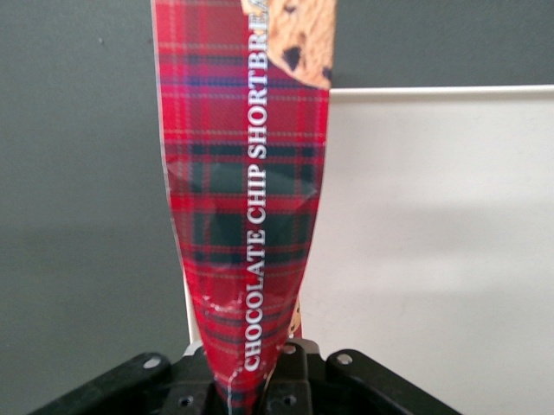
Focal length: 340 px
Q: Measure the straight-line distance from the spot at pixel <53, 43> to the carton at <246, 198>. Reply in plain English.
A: Estimated: 207 millimetres.
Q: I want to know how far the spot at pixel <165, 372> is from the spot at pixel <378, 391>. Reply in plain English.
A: About 65 millimetres apart.
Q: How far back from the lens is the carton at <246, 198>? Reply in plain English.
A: Approximately 72 millimetres.
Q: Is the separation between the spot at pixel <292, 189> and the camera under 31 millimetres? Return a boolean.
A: False
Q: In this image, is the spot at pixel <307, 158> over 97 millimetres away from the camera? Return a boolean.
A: False
